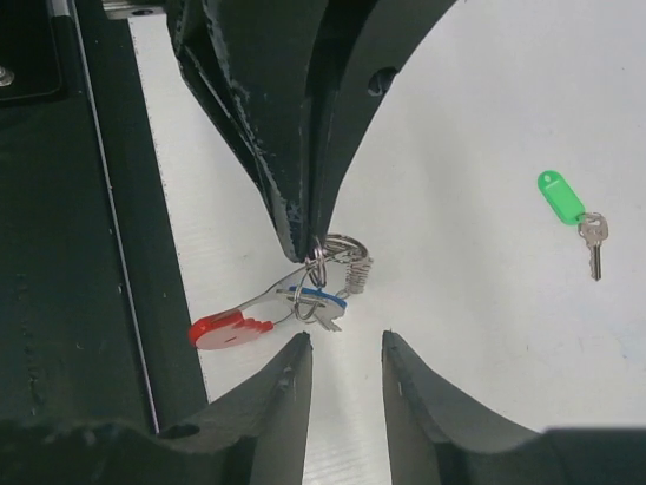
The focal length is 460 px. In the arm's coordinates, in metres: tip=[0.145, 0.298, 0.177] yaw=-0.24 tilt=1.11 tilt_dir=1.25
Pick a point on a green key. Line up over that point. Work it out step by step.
Green key: pixel (556, 191)
Where the gripper would land: (311, 368)
Error right in the picture ≈ 0.188 m
Error up in the picture ≈ 0.136 m
Picture right, in the arm's axes = (cos(yaw), sin(yaw)) = (cos(-0.24), sin(-0.24)) = (0.971, -0.238)
Picture up, in the arm's axes = (-sin(yaw), cos(yaw)) = (0.238, 0.971)
Move = error right × picture right + error up × picture up = 0.188 × (0.971, -0.238) + 0.136 × (0.238, 0.971) = (0.215, 0.087) m
Target = tip + move = (0.145, 0.298) + (0.215, 0.087) = (0.360, 0.385) m
Length of the move = √(0.215² + 0.087²) = 0.232 m
Already lined up (within 0.02 m)? 0.232 ≥ 0.02, so no
